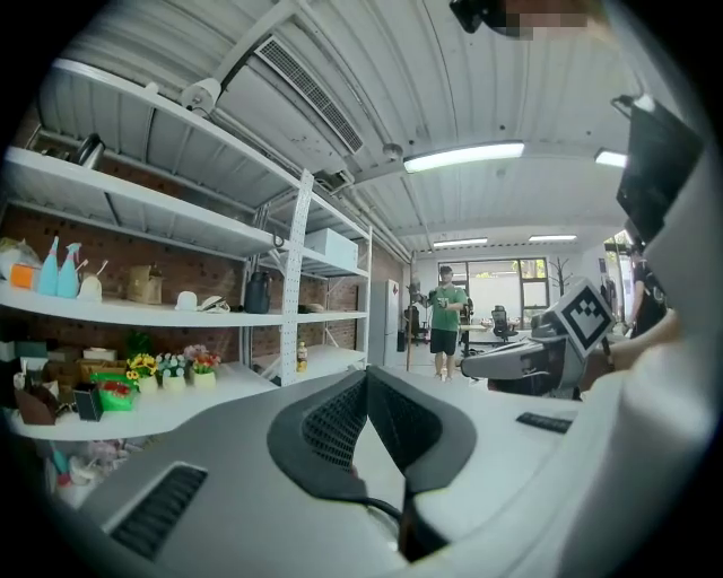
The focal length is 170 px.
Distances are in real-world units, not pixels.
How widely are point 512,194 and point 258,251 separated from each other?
359.3 cm

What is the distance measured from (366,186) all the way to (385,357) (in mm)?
2640

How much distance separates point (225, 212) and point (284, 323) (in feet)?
3.450

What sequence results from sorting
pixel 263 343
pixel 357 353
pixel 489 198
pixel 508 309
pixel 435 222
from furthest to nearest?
pixel 508 309, pixel 435 222, pixel 489 198, pixel 357 353, pixel 263 343

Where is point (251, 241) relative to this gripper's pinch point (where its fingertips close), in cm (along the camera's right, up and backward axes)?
(-59.3, 30.3, -66.8)

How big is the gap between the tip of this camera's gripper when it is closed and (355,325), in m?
2.773

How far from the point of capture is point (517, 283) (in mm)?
4260

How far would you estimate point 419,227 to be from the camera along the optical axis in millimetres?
3600

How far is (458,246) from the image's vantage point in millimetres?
4893

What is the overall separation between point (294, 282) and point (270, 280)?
0.143 meters

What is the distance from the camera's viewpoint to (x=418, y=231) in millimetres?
3605

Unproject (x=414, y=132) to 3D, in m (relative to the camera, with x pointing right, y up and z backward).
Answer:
(0.526, 1.653, -1.393)

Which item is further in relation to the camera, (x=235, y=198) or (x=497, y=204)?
(x=497, y=204)

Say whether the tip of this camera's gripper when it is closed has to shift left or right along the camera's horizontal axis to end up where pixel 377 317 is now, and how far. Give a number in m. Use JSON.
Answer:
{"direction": "right", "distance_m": 0.202}

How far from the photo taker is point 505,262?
176.11 inches

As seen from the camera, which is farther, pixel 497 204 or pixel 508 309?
pixel 508 309

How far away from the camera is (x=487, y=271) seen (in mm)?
4697

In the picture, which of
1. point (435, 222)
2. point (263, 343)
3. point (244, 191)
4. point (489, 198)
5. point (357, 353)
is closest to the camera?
point (244, 191)

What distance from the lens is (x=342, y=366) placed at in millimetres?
1364

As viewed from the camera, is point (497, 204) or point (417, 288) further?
point (497, 204)

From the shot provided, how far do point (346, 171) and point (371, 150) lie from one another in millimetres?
388

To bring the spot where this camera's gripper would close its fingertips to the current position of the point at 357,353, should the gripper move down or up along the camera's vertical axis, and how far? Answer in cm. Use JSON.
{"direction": "down", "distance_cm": 61.2}

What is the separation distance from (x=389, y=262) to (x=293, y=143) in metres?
3.461

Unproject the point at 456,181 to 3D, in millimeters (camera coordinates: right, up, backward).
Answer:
(1359, 1582, -2084)

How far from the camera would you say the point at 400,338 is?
13.978ft

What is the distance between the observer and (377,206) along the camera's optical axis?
2.916 metres

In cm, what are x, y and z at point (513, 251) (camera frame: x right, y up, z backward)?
(472.2, 119.6, -434.0)
